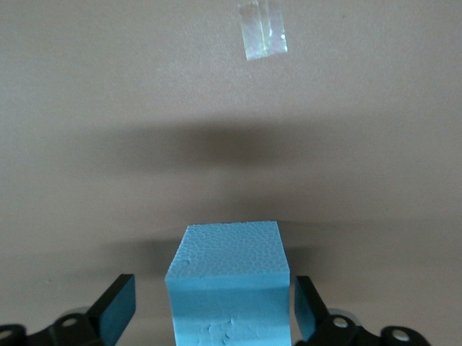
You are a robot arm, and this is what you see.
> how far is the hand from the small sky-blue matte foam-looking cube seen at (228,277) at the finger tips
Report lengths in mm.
43 millimetres in a straight line.
